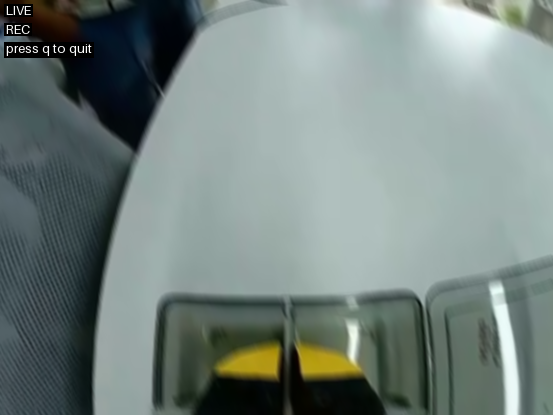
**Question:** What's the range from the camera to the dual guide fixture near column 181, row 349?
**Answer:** About 134mm.

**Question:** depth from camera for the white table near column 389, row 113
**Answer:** About 224mm.

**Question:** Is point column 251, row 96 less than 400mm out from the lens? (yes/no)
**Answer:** Yes.

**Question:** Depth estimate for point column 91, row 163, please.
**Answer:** About 196mm.

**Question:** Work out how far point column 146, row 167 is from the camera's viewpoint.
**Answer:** About 218mm.

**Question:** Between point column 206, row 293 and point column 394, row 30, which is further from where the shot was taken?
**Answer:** Point column 394, row 30.

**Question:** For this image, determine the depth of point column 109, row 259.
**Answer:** About 176mm.

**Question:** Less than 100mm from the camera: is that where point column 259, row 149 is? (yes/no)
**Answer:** No.

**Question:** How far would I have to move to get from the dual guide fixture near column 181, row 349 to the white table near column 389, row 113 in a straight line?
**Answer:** About 243mm.

